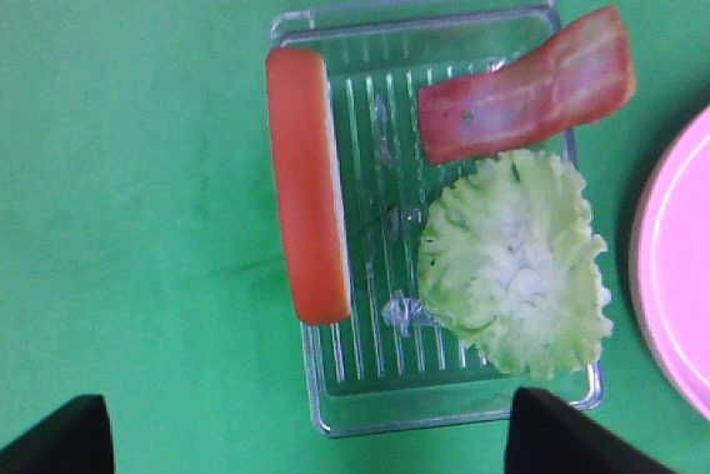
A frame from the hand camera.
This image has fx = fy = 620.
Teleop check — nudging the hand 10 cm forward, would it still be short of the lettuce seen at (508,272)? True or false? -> true
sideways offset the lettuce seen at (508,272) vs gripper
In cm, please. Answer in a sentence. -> In the left-right direction, the lettuce seen at (508,272) is displaced from the claw by 10.8 cm right.
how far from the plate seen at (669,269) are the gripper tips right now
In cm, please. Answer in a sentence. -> Distance from the claw tips to the plate seen at (669,269) is estimated at 27.7 cm.
